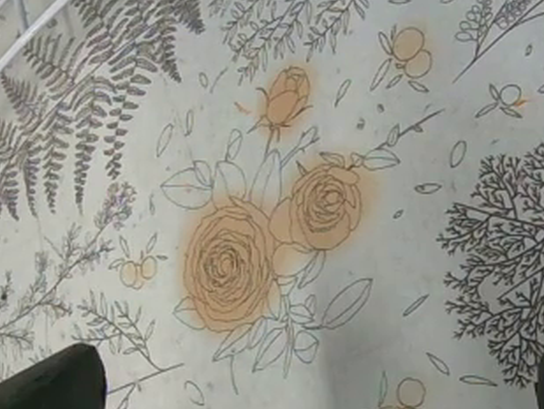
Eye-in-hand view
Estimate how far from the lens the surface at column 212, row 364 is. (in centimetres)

24.6 centimetres.

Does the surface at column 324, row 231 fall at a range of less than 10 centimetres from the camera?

No.

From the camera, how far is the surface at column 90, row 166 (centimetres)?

30.4 centimetres.

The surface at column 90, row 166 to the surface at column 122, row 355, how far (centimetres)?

7.7 centimetres.

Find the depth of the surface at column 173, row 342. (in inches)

10.2 inches.

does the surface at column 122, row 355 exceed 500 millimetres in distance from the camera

No.

